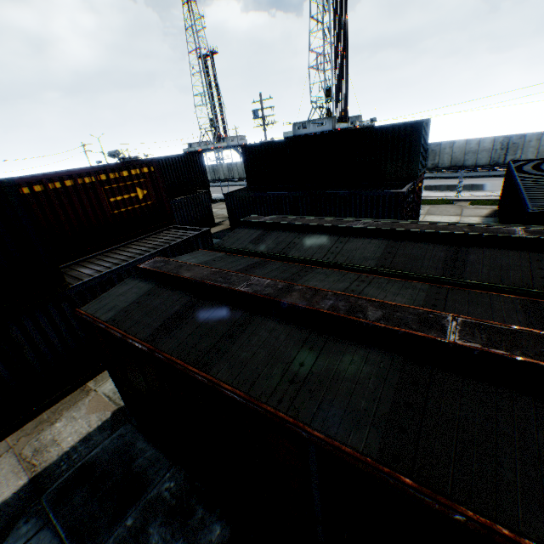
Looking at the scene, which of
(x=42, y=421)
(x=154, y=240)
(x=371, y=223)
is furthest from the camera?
(x=154, y=240)

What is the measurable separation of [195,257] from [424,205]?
67.1 ft

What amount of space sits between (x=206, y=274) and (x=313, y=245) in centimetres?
274

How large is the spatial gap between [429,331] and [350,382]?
3.51 ft

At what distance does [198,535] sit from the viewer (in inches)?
187

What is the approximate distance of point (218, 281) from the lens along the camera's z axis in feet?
15.8

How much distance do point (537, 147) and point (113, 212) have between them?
1505 inches

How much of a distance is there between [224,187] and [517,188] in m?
42.0

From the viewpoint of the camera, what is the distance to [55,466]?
6199 mm

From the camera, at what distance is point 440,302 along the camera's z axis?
3879 millimetres

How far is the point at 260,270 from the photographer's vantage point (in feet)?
18.4

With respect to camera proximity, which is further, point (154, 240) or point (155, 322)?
point (154, 240)

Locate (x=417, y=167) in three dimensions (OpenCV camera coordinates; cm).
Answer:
(788, -563, 1470)

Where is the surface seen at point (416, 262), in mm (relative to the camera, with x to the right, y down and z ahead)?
(2749, -185, 5160)

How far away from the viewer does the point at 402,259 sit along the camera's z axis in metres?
5.32

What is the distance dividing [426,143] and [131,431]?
1894 cm

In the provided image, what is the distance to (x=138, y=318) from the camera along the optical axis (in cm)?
465

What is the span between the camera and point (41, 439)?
6859 mm

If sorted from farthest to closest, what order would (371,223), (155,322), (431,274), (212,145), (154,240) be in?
(212,145)
(154,240)
(371,223)
(431,274)
(155,322)

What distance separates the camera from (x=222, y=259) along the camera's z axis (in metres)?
6.53

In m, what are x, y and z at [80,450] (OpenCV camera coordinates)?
(-4.55, 4.25, 6.46)

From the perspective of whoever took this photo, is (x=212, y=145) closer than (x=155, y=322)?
No

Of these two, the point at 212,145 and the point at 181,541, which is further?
the point at 212,145
